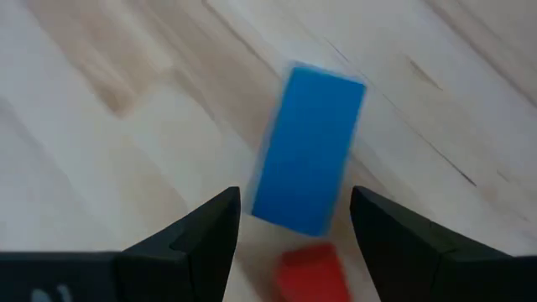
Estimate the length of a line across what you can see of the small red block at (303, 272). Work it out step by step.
Real span: about 2.6 cm
Edge pixels: (275, 272), (344, 272)
Span in pixels = 344 - 275 = 69 px
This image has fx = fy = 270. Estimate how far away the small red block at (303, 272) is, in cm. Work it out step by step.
Distance from the camera = focal length * real span / span in pixels = 270 * 2.6 / 69 = 10.2 cm
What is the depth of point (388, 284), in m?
0.08
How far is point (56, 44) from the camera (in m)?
0.16
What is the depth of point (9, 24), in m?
0.16
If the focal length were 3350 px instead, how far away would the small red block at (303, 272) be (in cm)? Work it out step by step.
Distance from the camera = focal length * real span / span in pixels = 3350 * 2.6 / 69 = 126.2 cm
